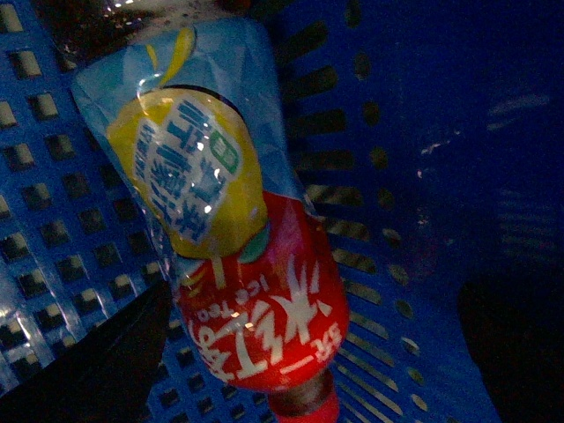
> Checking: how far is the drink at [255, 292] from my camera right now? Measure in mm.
roughly 108 mm
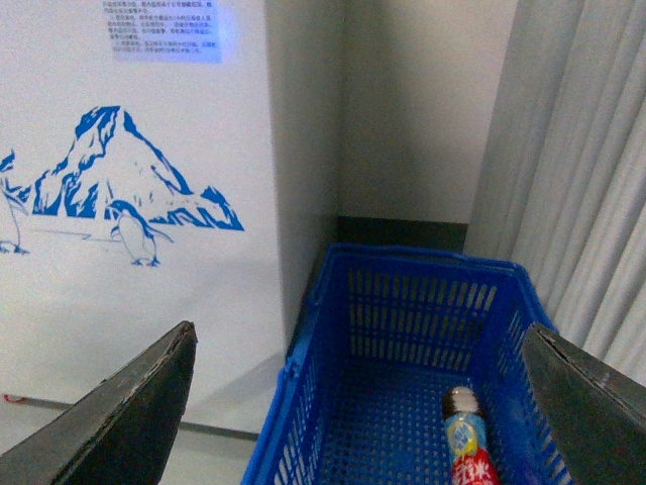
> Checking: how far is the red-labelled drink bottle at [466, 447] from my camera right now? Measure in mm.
roughly 567 mm
